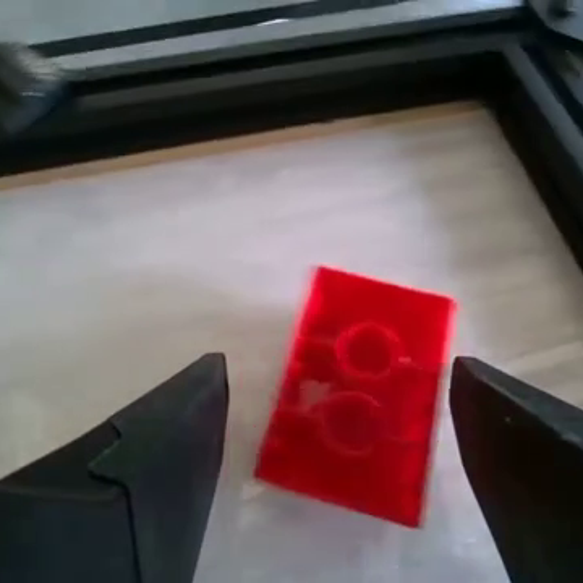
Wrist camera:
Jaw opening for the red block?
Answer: I'd put it at 34 millimeters.
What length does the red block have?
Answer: Around 52 millimeters long.
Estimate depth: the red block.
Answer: Its depth is about 115 millimeters.
